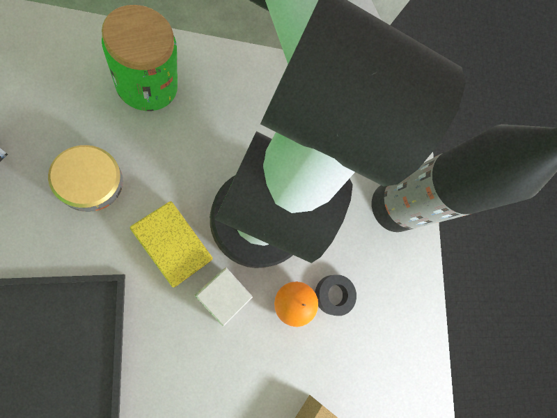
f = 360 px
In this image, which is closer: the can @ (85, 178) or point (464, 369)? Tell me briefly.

The can @ (85, 178), it seems.

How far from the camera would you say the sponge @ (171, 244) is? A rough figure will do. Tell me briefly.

48 cm from the camera.

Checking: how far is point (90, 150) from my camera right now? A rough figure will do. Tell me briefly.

I'd estimate 47 cm.

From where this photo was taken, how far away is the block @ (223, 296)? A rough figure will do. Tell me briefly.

The camera is 46 cm from the block @ (223, 296).

